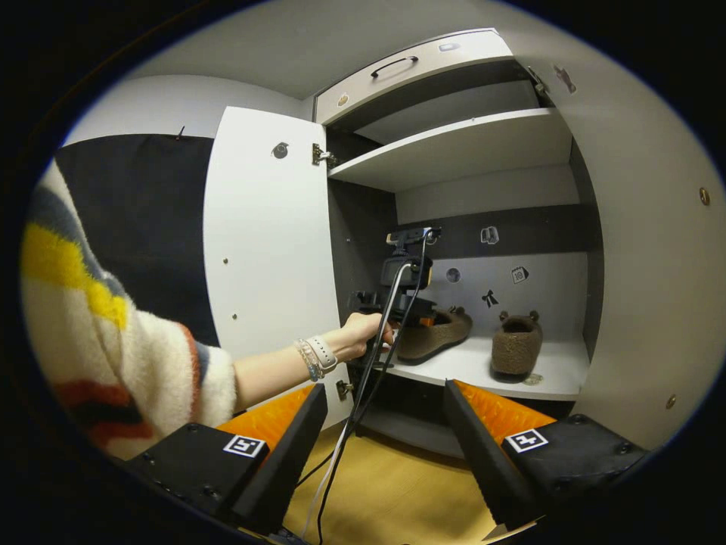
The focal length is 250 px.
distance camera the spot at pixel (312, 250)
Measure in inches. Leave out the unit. 18.1
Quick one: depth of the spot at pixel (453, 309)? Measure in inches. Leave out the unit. 23.4
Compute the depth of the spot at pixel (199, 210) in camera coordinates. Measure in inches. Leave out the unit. 33.3
